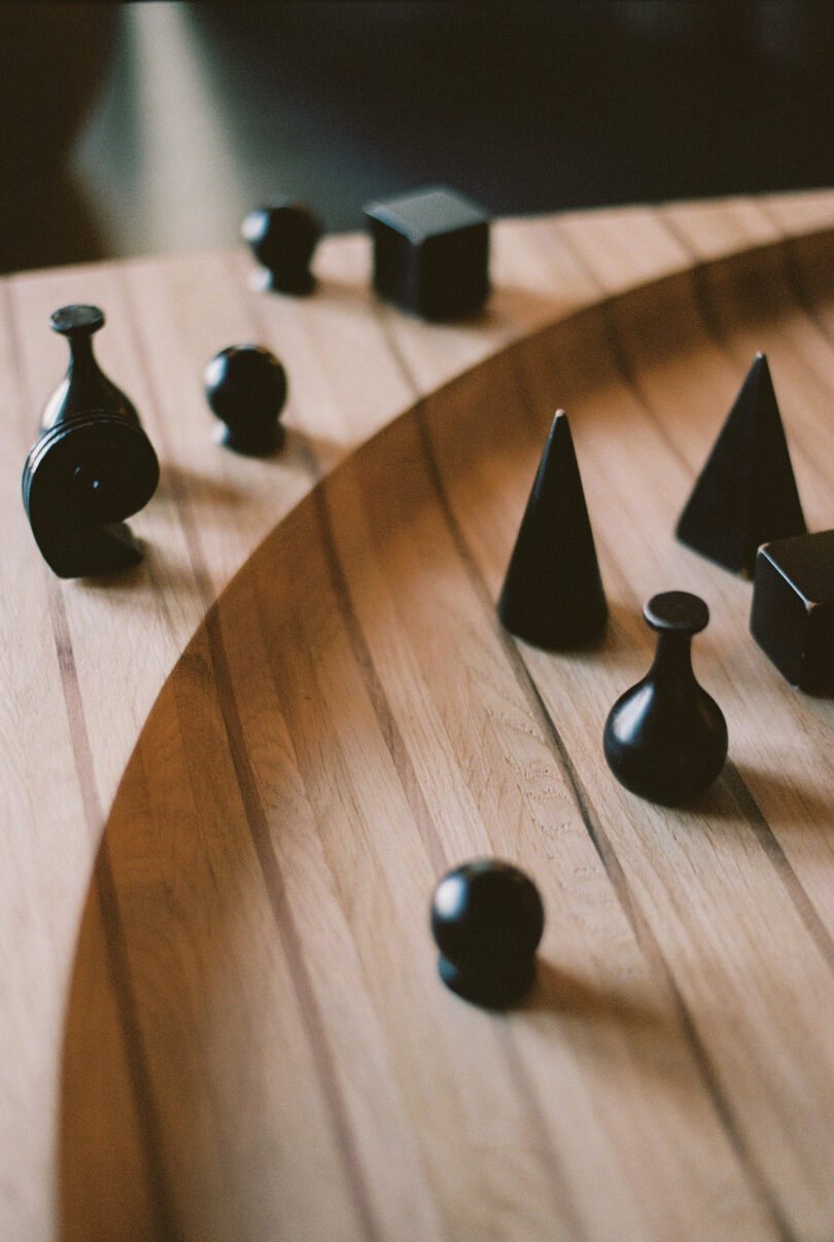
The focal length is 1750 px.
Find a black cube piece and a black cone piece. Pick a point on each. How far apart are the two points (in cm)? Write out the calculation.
Black cube piece: at (431, 252), depth ≈ 54.1 cm
Black cone piece: at (556, 557), depth ≈ 43.1 cm
Gap in the image plane ≈ 10.3 cm
Depth gap = 54.1 - 43.1 = 11.0 cm
Distance = sqrt(gap in the image plane^2 + depth gap^2) = sqrt(10.3^2 + 11.0^2) = 15.1 cm
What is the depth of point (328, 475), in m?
0.489
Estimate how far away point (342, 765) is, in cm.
42.0
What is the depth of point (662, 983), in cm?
37.7
